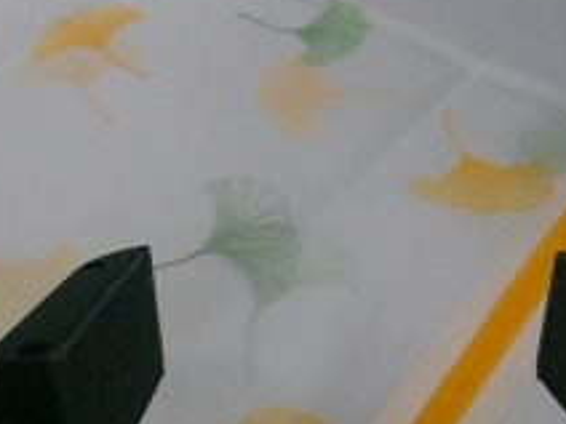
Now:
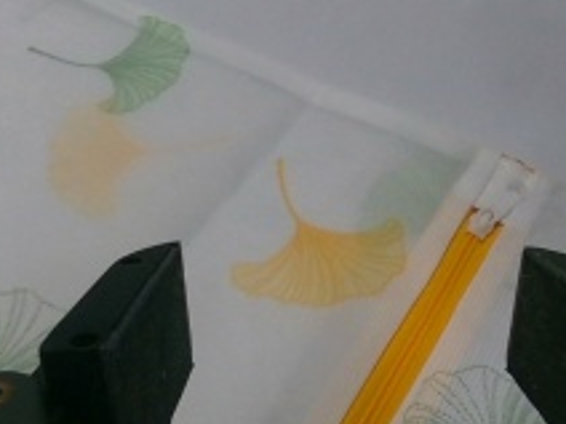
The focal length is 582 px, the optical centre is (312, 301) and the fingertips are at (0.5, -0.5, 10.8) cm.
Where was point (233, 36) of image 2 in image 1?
[403, 17]
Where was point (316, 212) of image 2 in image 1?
[477, 148]
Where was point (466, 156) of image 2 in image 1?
out of view
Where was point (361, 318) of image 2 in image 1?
[515, 228]
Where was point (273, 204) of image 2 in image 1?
[442, 140]
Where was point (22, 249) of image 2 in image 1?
[246, 152]
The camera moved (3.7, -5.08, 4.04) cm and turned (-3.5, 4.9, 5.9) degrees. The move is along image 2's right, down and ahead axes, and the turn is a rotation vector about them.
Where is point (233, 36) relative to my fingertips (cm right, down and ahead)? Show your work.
Match in image 1: (403, 17)
Lens distortion: small
Corrected for the turn = (403, 17) rotated by (3.5, -4.9, -5.9) degrees = (323, -32)
Parallax in x = 323 - 233 = 90 px
Pixels from centre = 323 - 312 = 11 px
Depth = (focal length · move right - pixels from centre · move ahead) / parallax = (582 · 3.7 - 11 · 4.04) / 90 = (2153.4 - 44.44) / 90 = 2108.96 / 90 = 23.4 cm
Right of the camera = (x - centre x) · depth / focal length = (233 - 312) · 23.4 / 582 = -3.2 cm
Down from the camera = (y - centre y) · depth / focal length = (36 - 301) · 23.4 / 582 = -10.7 cm
From the fingertips = (right, down, depth) - fingertips = (-3.2, -10.7, 23.4) - (0.5, -0.5, 10.8) = (-3.7, -10.2, 12.6) cm
Between the fingers? no
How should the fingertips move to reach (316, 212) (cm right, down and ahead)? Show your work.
Match in image 1: (477, 148)
Lens distortion: small
Corrected for the turn = (477, 148) rotated by (3.5, -4.9, -5.9) degrees = (409, 99)
Parallax in y = 99 - 212 = -113 px
Pixels from centre = 99 - 301 = -202 px
Depth = (focal length · move down - pixels from centre · move ahead) / parallax = (582 · (-5.08) - (-202) · 4.04) / (-113) = (-2956.56 - (-816.08)) / (-113) = -2140.48 / (-113) = 18.9 cm
Right of the camera = (x - centre x) · depth / focal length = (316 - 312) · 18.9 / 582 = 0.1 cm
Down from the camera = (y - centre y) · depth / focal length = (212 - 301) · 18.9 / 582 = -2.9 cm
From the fingertips = (right, down, depth) - fingertips = (0.1, -2.9, 18.9) - (0.5, -0.5, 10.8) = (-0.4, -2.4, 8.1) cm
Between the fingers? no
